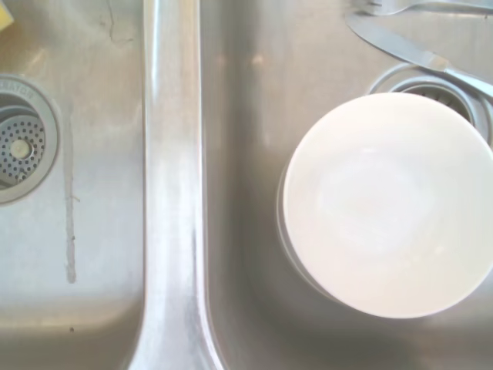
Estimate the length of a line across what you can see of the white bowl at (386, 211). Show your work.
Physical span: about 15.0 cm
Edges: (386, 93), (386, 317)
Apparent span = 317 - 93 = 224 px
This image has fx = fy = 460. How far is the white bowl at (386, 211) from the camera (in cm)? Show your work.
Distance = focal length * physical span / apparent span = 460 * 15.0 / 224 = 30.8 cm
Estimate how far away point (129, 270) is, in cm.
41.9
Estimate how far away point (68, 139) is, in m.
0.427
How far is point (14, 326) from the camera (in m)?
0.409
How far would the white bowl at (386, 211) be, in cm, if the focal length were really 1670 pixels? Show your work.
Distance = focal length * physical span / apparent span = 1670 * 15.0 / 224 = 111.8 cm
